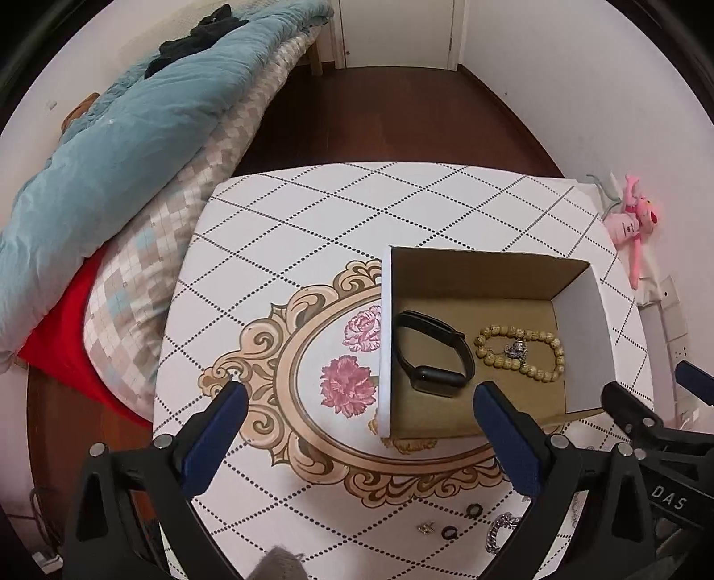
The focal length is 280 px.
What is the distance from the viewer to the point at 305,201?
29.0 cm

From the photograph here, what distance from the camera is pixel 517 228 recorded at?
26.4cm

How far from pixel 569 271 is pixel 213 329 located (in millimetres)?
321

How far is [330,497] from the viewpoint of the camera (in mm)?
172

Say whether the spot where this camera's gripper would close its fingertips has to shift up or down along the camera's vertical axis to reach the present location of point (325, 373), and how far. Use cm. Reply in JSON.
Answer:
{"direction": "down", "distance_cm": 2.2}

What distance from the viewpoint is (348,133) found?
1047 millimetres

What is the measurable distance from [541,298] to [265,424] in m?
0.273

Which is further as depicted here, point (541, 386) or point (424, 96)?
point (424, 96)

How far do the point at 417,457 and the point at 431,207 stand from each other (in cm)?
24.5

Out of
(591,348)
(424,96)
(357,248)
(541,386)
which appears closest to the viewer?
(591,348)

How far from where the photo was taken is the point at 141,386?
0.741ft

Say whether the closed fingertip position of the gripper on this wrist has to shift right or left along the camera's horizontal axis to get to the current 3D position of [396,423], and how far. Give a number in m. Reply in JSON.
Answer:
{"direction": "right", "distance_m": 0.028}

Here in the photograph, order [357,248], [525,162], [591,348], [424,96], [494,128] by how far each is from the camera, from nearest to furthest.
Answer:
[591,348] → [357,248] → [525,162] → [494,128] → [424,96]

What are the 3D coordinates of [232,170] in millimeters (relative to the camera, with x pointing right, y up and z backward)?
(-222, 233, -404)

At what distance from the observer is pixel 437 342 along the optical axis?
216 millimetres

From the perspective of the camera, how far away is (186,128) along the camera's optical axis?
0.277 m

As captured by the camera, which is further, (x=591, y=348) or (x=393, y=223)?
(x=393, y=223)

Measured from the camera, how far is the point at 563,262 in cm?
16.9

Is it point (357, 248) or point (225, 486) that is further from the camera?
point (357, 248)

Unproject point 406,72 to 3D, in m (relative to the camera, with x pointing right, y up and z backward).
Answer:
(0.333, 1.630, -1.405)

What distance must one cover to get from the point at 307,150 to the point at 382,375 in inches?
44.24

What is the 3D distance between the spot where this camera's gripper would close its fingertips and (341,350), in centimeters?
9.2

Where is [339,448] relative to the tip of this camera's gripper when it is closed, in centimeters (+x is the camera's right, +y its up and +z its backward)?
(-1.5, -7.6, -5.8)

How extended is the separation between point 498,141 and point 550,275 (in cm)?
122.9

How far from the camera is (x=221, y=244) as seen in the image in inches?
10.77

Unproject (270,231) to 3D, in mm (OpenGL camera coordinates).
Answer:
(-94, 76, -275)
